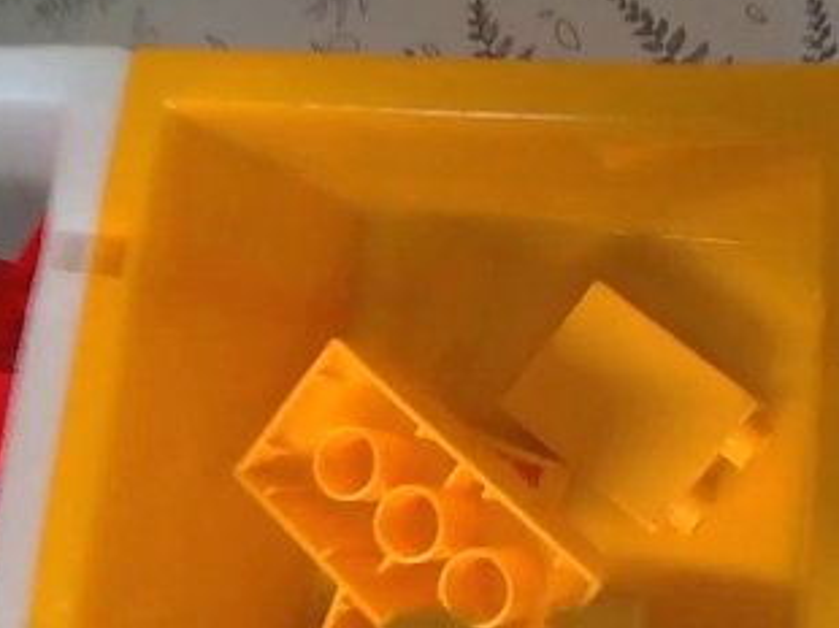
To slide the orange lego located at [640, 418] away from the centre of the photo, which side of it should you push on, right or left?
Left
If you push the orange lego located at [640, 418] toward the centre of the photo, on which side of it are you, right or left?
Right
